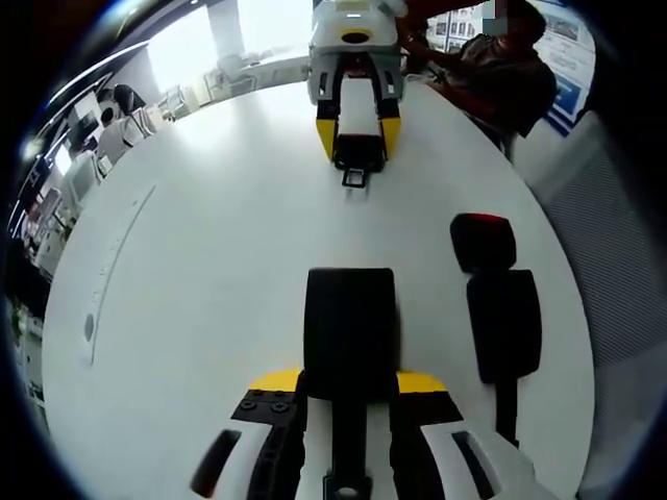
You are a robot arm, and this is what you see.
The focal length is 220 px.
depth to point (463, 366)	119 millimetres.
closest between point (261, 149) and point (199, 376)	Point (199, 376).
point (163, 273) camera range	162 millimetres.
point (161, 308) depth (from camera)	144 millimetres.
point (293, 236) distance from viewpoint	174 millimetres.
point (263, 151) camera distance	248 millimetres.
